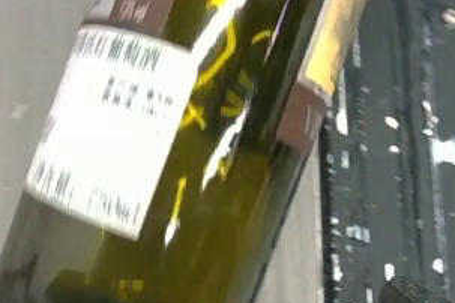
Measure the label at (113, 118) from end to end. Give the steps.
True span ≈ 4.6 cm
Endpoints: (77, 217), (144, 35)
Apparent span = √((144 − 77)² + (217 − 35)²) = 194 px
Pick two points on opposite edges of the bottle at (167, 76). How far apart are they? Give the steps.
True span ≈ 6.7 cm
Endpoints: (74, 43), (317, 130)
Apparent span = √((317 − 74)² + (130 − 43)²) = 258 px
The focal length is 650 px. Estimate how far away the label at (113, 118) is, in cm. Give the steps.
Depth = focal length × true span ÷ apparent span = 650 × 4.6 ÷ 194 = 15.4 cm
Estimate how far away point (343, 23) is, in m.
0.166
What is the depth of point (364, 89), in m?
0.381
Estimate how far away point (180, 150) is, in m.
0.153
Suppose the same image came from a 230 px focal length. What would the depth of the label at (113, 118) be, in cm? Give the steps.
Depth = focal length × true span ÷ apparent span = 230 × 4.6 ÷ 194 = 5.5 cm
